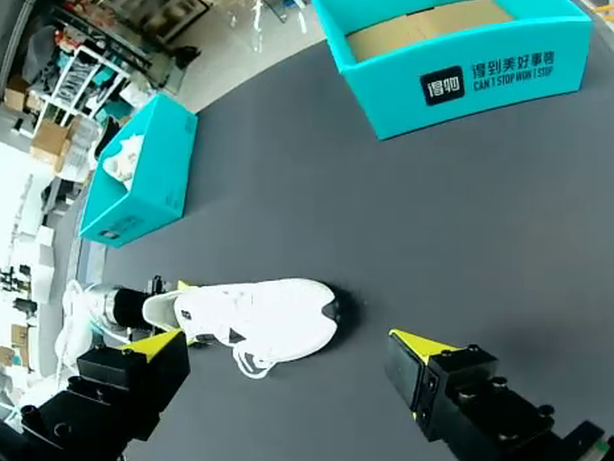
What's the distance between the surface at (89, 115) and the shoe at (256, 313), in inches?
About 169.2 in, straight-line.
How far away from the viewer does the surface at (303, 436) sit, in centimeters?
Depth: 30.1 cm.
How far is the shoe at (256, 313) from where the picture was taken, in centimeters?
Its depth is about 30.6 cm.
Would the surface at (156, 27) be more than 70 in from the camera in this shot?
yes
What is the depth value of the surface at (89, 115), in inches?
The camera is 110.8 in from the surface at (89, 115).
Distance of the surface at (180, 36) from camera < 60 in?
no
